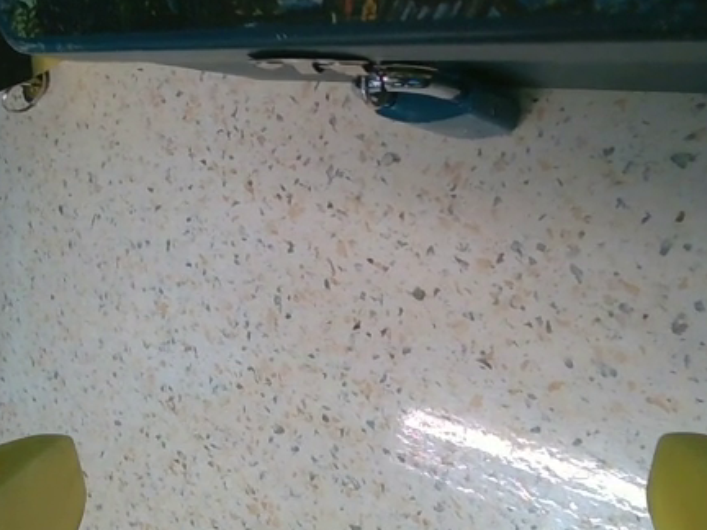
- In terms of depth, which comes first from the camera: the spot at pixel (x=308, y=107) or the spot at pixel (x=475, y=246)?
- The spot at pixel (x=475, y=246).
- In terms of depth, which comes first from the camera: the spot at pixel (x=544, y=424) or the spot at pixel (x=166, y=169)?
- The spot at pixel (x=544, y=424).
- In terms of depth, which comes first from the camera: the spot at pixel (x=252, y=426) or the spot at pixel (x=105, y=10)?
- The spot at pixel (x=105, y=10).
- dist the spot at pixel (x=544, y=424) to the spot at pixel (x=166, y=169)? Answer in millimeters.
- 152 millimetres.
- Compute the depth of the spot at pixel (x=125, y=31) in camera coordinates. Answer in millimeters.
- 114 millimetres.
